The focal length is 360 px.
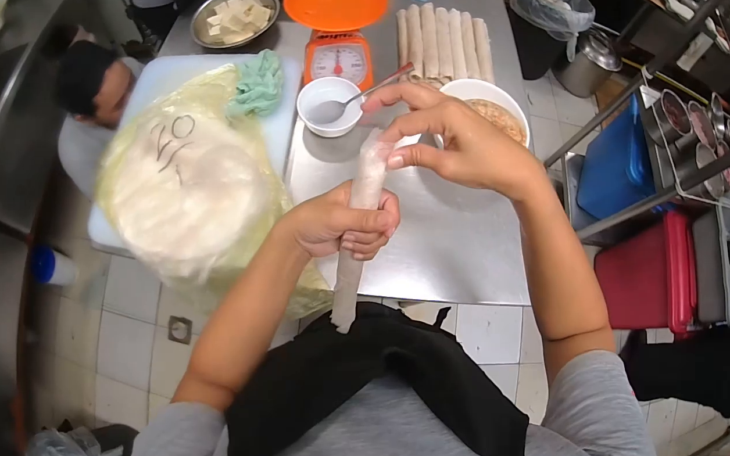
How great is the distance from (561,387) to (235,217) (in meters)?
0.442

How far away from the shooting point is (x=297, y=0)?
17.98 inches

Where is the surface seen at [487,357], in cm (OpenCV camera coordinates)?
(50.8, 53.8, 134.0)

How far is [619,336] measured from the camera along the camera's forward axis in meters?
1.323

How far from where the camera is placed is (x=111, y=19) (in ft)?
3.468

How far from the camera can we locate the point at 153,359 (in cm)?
124.4

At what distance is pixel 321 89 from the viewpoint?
1.825ft

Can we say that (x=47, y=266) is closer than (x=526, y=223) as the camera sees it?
No

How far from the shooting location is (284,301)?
0.358 meters

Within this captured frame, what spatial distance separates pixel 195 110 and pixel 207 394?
45.1 cm

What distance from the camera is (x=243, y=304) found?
13.34 inches

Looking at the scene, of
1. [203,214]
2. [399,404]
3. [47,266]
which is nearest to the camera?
[399,404]

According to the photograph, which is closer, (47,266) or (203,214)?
(203,214)

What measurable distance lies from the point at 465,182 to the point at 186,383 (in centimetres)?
33.5

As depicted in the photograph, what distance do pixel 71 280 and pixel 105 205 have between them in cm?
123.2

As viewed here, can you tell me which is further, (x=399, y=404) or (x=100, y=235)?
(x=100, y=235)

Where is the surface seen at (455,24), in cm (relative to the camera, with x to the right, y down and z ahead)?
(19.1, -41.3, 62.7)

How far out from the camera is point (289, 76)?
58.8cm

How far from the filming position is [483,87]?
0.555 meters

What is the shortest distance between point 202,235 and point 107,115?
42.8 centimetres

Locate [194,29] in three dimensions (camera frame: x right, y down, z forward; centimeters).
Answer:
(-35.6, -41.5, 60.1)

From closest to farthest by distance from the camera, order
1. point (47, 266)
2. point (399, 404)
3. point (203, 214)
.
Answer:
1. point (399, 404)
2. point (203, 214)
3. point (47, 266)

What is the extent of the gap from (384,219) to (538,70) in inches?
78.02
